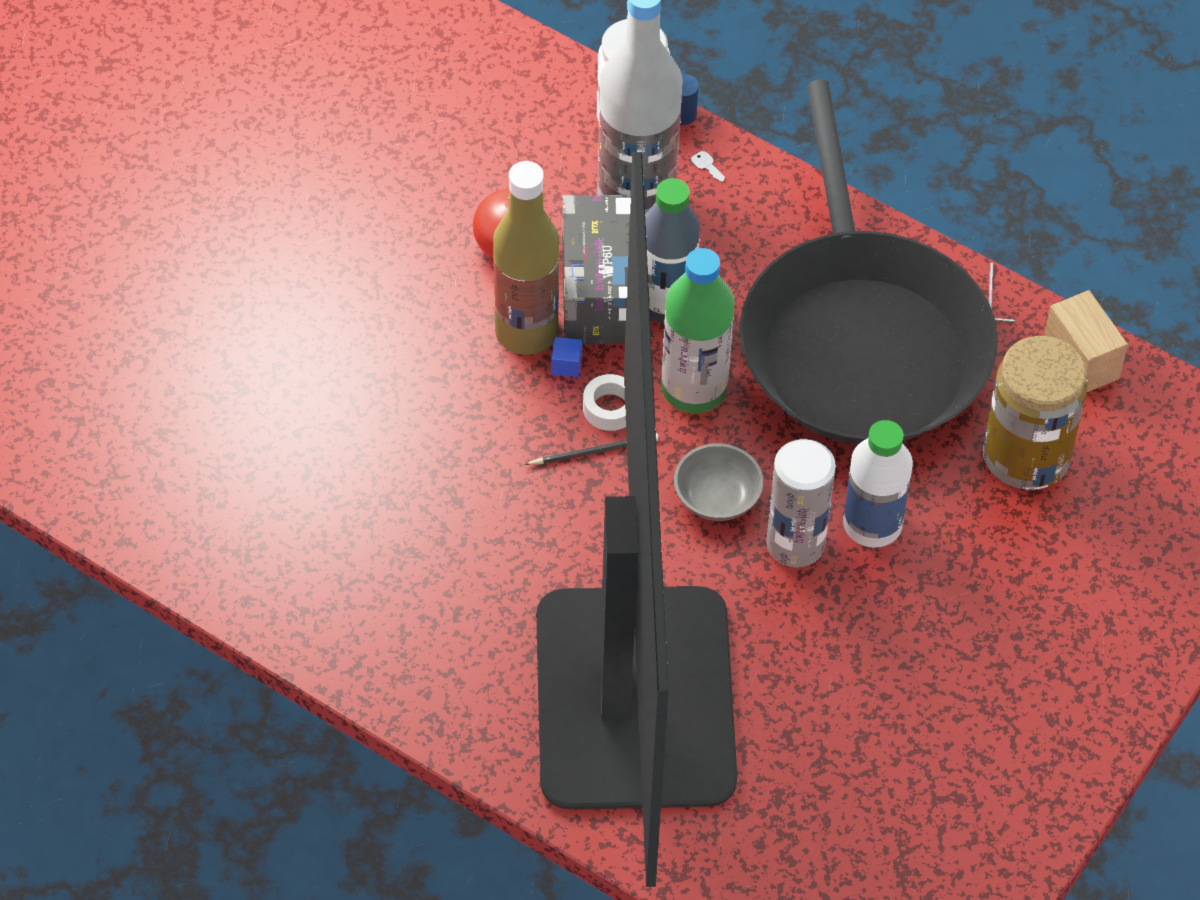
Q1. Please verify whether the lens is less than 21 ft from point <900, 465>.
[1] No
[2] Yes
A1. [2] Yes

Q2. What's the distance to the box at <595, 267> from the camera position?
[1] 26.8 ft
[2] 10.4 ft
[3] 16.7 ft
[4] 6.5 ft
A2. [2] 10.4 ft

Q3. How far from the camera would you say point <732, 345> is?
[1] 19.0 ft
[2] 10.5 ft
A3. [2] 10.5 ft

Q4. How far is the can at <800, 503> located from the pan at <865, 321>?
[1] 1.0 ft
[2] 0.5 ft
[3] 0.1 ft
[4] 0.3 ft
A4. [1] 1.0 ft

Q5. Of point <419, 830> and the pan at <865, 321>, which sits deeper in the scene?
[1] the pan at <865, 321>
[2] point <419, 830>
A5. [2] point <419, 830>

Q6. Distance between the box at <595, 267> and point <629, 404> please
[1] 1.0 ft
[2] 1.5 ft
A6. [1] 1.0 ft

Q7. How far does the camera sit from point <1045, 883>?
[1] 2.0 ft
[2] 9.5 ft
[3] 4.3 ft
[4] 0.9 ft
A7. [2] 9.5 ft

